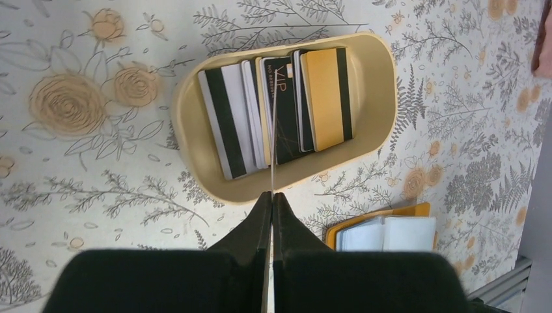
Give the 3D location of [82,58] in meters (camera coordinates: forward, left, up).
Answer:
(0.173, 0.122, 0.063)

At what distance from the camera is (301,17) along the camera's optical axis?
0.781ft

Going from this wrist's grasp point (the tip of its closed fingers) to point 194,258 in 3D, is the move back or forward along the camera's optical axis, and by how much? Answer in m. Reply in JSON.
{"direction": "back", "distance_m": 0.117}

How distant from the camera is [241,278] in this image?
0.044 meters

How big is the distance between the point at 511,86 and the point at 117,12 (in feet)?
1.743

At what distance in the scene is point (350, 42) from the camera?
0.787 feet

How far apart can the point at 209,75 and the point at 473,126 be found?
1.273 feet

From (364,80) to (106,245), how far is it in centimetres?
25.7

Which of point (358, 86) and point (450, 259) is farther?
point (450, 259)

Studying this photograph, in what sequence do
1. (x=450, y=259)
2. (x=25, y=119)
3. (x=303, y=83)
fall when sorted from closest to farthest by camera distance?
(x=25, y=119) < (x=303, y=83) < (x=450, y=259)

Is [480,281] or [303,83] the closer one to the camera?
[303,83]

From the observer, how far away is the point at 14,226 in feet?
0.571

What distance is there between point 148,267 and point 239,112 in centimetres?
19.0

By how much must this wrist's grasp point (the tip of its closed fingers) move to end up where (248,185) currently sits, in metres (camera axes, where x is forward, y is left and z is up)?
(0.068, 0.020, -0.001)

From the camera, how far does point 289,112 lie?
23.5cm

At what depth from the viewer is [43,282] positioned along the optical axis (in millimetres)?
187

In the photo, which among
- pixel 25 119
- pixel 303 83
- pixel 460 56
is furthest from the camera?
pixel 460 56

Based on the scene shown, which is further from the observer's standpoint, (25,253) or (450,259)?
(450,259)

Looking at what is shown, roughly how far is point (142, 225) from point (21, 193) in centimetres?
7.5

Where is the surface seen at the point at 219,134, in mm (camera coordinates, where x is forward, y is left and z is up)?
(214, 44, 20)

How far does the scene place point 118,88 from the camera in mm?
186

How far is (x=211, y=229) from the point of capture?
0.238 m

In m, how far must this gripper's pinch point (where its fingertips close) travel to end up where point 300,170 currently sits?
0.086

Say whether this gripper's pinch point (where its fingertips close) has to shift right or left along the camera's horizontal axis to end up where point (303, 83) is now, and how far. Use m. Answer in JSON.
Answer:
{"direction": "right", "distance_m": 0.024}

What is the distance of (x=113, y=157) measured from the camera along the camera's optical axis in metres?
0.193

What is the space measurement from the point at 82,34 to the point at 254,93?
115 mm

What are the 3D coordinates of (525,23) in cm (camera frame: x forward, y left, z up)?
(41.1, -36.7, 20.1)
